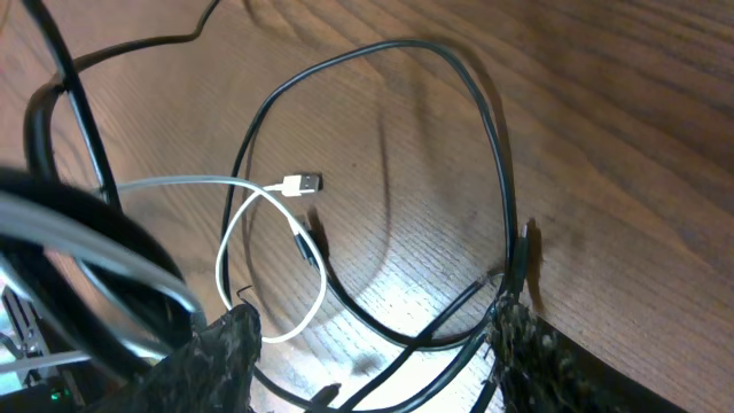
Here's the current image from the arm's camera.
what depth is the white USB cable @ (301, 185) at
about 26.3cm
